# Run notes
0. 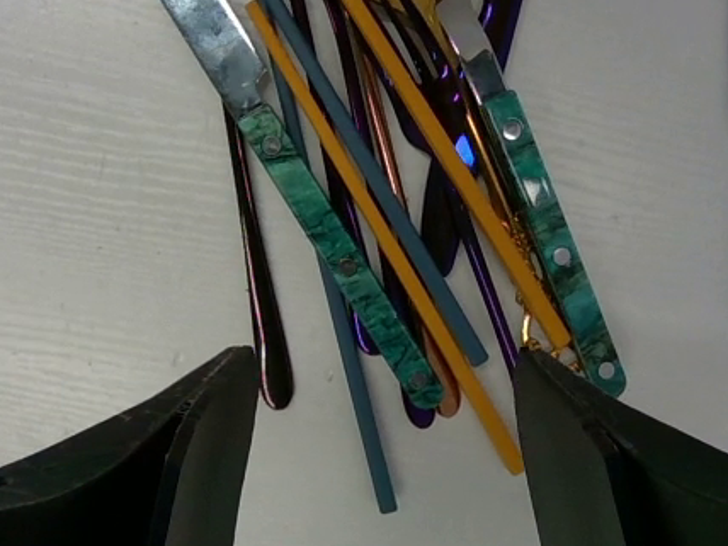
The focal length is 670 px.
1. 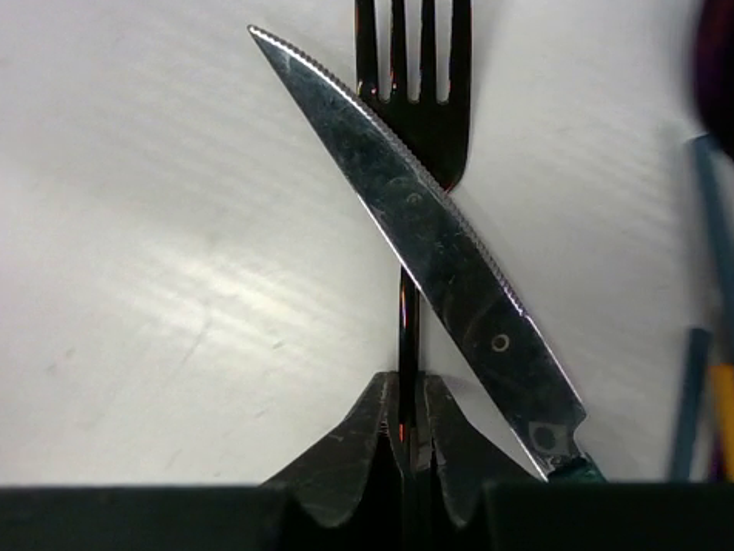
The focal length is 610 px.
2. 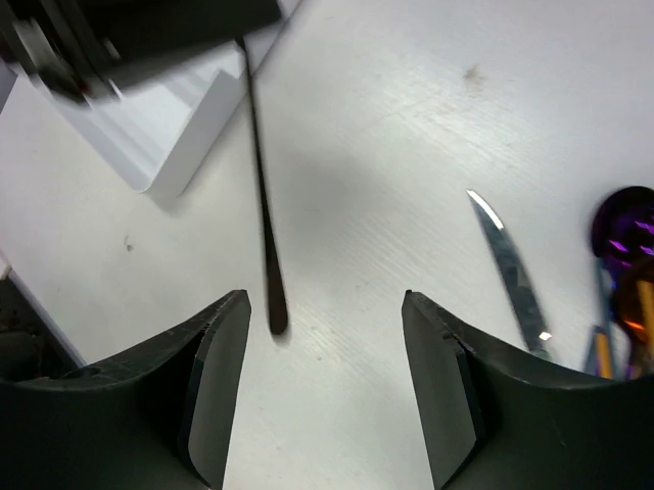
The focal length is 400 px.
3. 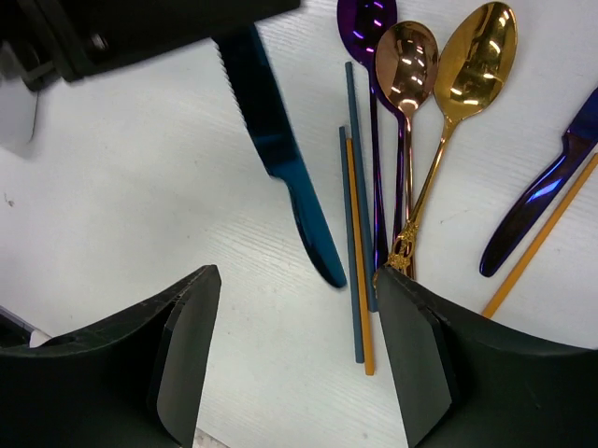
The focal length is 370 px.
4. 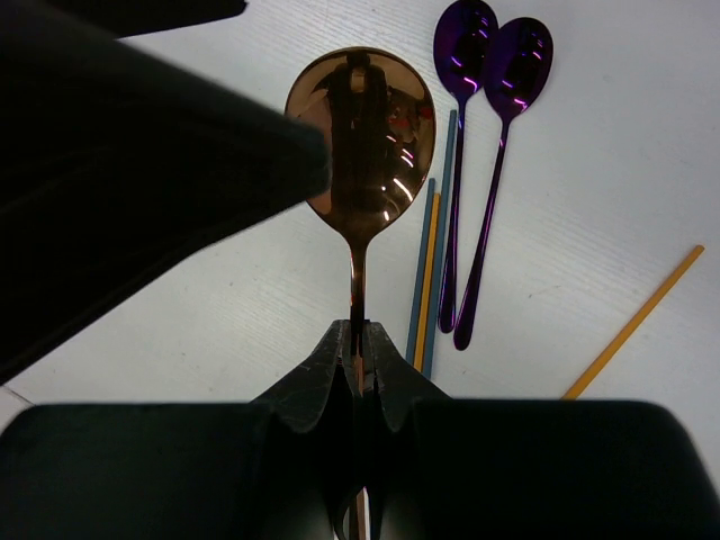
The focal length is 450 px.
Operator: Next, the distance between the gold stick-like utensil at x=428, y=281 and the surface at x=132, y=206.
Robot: 0.254 m
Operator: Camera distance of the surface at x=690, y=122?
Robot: 0.258 m
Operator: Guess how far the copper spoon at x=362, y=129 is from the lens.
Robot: 0.109 m
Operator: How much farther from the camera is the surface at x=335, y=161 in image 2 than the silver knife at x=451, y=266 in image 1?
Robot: 0.200 m
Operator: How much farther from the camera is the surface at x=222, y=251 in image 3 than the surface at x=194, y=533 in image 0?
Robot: 0.220 m
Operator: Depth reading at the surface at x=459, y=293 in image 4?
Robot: 0.299 m
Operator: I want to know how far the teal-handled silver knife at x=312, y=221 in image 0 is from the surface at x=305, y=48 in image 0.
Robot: 0.054 m
